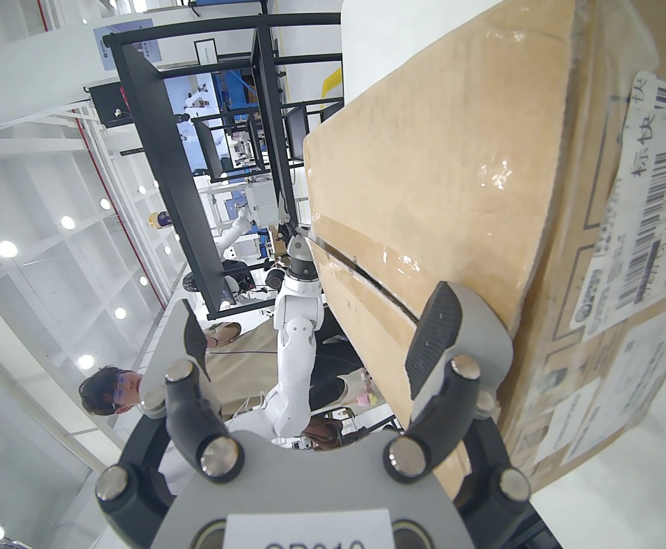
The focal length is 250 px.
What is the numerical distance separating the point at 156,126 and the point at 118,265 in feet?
15.668

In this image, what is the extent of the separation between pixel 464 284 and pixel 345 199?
0.121m

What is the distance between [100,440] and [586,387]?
13.725ft

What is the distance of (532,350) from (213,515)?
98 mm

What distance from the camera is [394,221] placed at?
0.134 m

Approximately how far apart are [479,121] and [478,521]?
0.342 ft

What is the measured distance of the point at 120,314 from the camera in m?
4.077

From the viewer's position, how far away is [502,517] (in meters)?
0.054

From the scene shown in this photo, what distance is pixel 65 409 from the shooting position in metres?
2.517

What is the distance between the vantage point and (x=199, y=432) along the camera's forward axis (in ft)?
0.204

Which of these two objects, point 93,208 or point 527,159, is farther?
point 93,208

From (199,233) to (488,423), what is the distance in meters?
0.919

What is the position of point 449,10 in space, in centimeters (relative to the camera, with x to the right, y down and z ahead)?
(13.0, -28.0, 23.8)

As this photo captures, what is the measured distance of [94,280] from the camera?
368.1 centimetres

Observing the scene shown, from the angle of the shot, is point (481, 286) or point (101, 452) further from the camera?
point (101, 452)

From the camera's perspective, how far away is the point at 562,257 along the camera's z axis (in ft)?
0.217

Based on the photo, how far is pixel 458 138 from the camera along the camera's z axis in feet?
0.261

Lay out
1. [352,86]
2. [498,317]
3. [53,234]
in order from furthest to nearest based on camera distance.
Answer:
[53,234], [352,86], [498,317]

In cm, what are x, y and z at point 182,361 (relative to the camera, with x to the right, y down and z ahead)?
(-4.6, 2.8, 8.0)

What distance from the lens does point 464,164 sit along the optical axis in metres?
0.080

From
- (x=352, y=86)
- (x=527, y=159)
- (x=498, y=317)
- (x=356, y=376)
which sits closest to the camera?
(x=527, y=159)

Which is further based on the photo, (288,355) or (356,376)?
(356,376)

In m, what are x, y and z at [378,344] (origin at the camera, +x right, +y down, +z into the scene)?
(0.041, 0.059, 0.208)
